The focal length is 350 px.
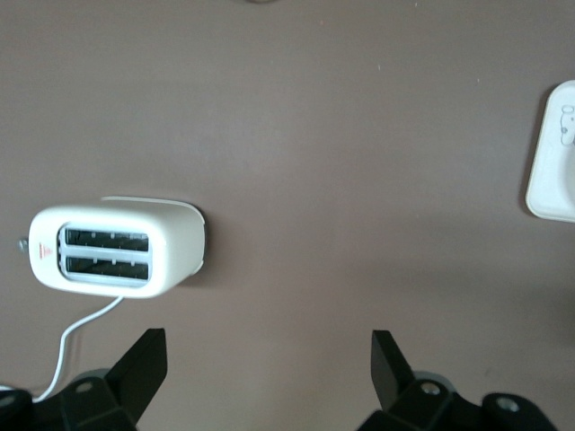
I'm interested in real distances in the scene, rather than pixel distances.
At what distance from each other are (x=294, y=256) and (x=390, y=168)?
0.23 meters

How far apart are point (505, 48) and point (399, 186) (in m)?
0.28

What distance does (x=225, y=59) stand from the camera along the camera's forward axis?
60.6 centimetres

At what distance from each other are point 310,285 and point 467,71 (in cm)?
45.3

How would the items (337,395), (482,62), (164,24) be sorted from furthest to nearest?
1. (337,395)
2. (164,24)
3. (482,62)

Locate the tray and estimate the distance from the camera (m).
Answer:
[552,170], 0.571 m

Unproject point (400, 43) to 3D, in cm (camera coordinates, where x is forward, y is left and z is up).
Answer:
(57.6, -18.3, 29.3)

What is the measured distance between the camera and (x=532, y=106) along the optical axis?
0.57 meters

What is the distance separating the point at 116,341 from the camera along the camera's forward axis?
0.69 meters

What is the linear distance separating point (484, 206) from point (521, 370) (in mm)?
305

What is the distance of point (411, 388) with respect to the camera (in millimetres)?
106

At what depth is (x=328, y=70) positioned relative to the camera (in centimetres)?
59.2

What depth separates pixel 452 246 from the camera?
60.7cm

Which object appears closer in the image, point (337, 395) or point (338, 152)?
point (338, 152)

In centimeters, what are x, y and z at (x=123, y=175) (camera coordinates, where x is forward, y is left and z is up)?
(65.0, 31.3, 8.2)

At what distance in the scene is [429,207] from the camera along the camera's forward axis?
0.60 metres

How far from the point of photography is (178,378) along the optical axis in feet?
2.26
